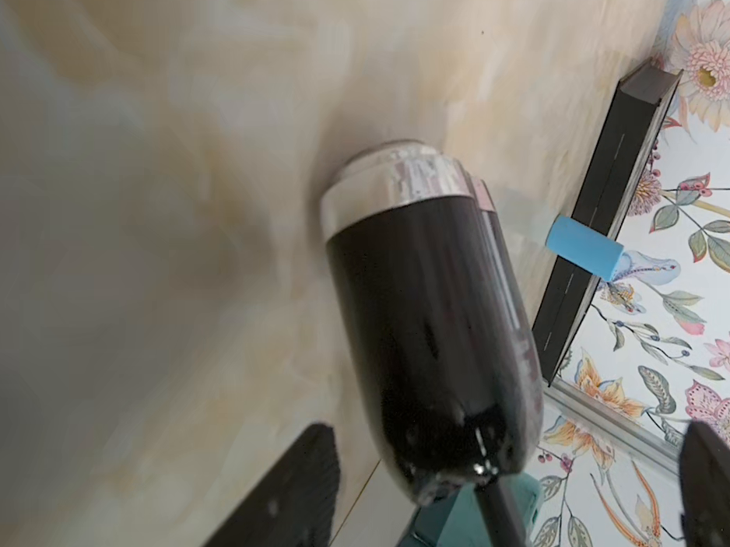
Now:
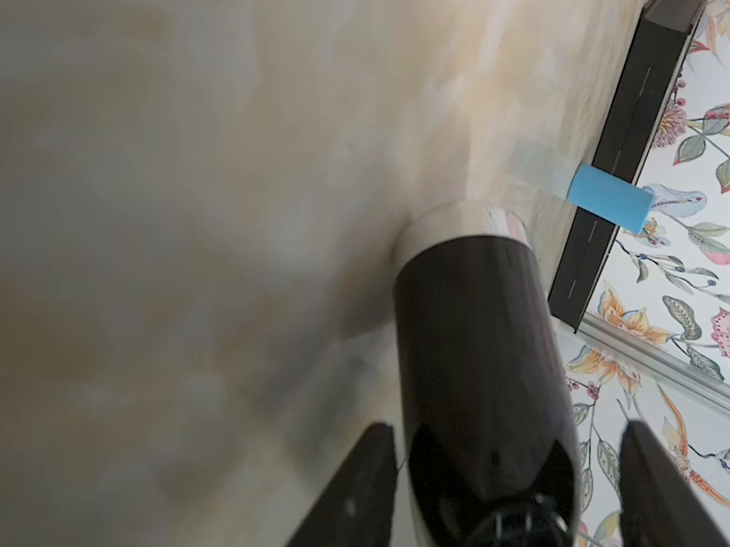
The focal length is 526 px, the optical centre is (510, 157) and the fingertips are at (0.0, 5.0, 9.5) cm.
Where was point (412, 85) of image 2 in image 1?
[432, 97]
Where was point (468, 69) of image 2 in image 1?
[468, 97]
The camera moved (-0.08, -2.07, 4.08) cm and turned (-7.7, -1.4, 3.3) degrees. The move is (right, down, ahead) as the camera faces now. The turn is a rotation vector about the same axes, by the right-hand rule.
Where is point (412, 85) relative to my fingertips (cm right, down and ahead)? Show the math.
In image 1: (432, 97)
Lens distortion: small
Without the rotation = (432, 97) rotated by (7.7, 1.4, -3.3) degrees = (438, 29)
Disparity in y = 29 - 85 = -56 px
Pixels from centre = 29 - 157 = -128 px
Depth = (focal length · move down - pixels from centre · move ahead) / disparity = (526 · (-2.07) - (-128) · 4.08) / (-56) = (-1088.82 - (-522.24)) / (-56) = -566.58 / (-56) = 10.1 cm
Right of the camera = (x - centre x) · depth / focal length = (412 - 510) · 10.1 / 526 = -1.9 cm
Down from the camera = (y - centre y) · depth / focal length = (85 - 157) · 10.1 / 526 = -1.4 cm
From the fingertips = (right, down, depth) - fingertips = (-1.9, -1.4, 10.1) - (0.0, 5.0, 9.5) = (-1.9, -6.4, 0.6) cm
Between the fingers? no
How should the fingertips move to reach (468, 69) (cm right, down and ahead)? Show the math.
In image 1: (468, 97)
Lens distortion: small
Without the rotation = (468, 97) rotated by (7.7, 1.4, -3.3) degrees = (475, 26)
Disparity in y = 26 - 69 = -43 px
Pixels from centre = 26 - 157 = -131 px
Depth = (focal length · move down - pixels from centre · move ahead) / disparity = (526 · (-2.07) - (-131) · 4.08) / (-43) = (-1088.82 - (-534.48)) / (-43) = -554.34 / (-43) = 12.9 cm
Right of the camera ≈ -1.0 cm
Down from the camera ≈ -2.0 cm
From the fingertips = (right, down, depth) - fingertips = (-1.0, -2.0, 12.9) - (0.0, 5.0, 9.5) = (-1.0, -7.0, 3.4) cm
Between the fingers? no
